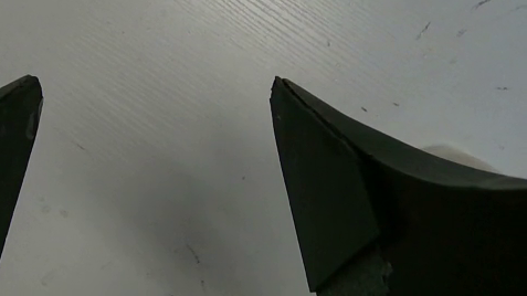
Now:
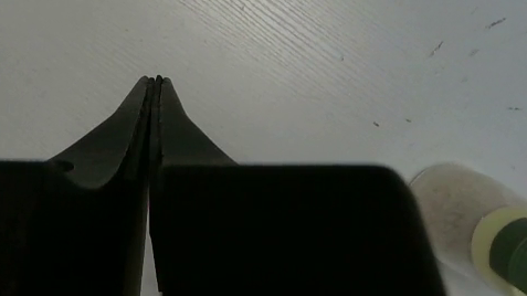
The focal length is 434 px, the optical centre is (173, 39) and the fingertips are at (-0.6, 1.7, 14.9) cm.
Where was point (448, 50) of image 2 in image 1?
[435, 31]
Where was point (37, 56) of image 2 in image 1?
[18, 53]
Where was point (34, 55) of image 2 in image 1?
[16, 52]
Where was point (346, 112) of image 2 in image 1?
[333, 98]
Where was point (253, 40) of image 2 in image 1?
[237, 28]
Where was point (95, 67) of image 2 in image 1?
[78, 62]
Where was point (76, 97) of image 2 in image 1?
[60, 93]
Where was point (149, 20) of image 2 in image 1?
[131, 11]
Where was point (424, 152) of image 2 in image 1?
[413, 136]
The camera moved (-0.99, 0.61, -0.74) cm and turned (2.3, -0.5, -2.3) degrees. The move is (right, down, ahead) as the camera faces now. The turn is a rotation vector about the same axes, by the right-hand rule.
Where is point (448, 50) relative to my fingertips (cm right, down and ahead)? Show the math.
Match in image 1: (435, 31)
Lens distortion: small
Corrected for the turn = (435, 31) rotated by (-2.3, 0.5, 2.3) degrees = (440, 59)
Parallax in y = 59 - 50 = 9 px, too small to triangulate
Depth by eye: about 30.4 cm
Right of the camera: about 19.4 cm
Down from the camera: about 0.7 cm
From the fingertips = (right, down, depth) - fingertips = (19.4, 0.7, 30.4) - (-0.6, 1.7, 14.9) = (20.0, -1.0, 15.5) cm
Between the fingers? no
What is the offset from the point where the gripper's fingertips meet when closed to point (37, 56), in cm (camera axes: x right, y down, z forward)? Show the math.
Match in image 1: (18, 53)
Lens distortion: small
Corrected for the turn = (18, 53) rotated by (-2.3, 0.5, 2.3) degrees = (21, 64)
Parallax in x = 21 - 37 = -16 px
Pixels from centre = 21 - 173 = -152 px
Depth = (focal length * move right - pixels from centre * move ahead) / parallax = (434 * (-0.99) - (-152) * (-0.74)) / (-16) = (-429.66 - 112.48) / (-16) = -542.14 / (-16) = 33.9 cm
Right of the camera = (x - centre x) * depth / focal length = (37 - 173) * 33.9 / 434 = -10.6 cm
Down from the camera = (y - centre y) * depth / focal length = (56 - 39) * 33.9 / 434 = 1.3 cm
From the fingertips = (right, down, depth) - fingertips = (-10.6, 1.3, 33.9) - (-0.6, 1.7, 14.9) = (-10.0, -0.4, 19.0) cm
Between the fingers? no
